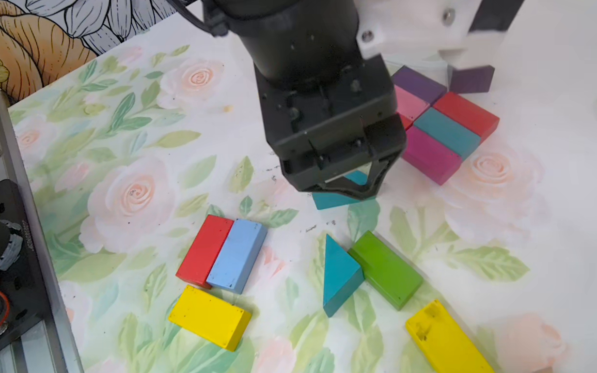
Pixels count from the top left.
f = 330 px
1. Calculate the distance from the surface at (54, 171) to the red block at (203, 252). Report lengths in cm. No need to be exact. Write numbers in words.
twenty-five centimetres
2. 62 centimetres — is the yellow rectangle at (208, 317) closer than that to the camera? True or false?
true
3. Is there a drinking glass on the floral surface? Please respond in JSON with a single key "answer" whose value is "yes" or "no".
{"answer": "no"}
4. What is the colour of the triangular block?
Teal
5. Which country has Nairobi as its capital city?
Kenya
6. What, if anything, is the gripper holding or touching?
Possibly a teal block; contact is unclear
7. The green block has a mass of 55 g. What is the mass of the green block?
55 g
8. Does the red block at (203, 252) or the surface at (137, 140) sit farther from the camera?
the surface at (137, 140)
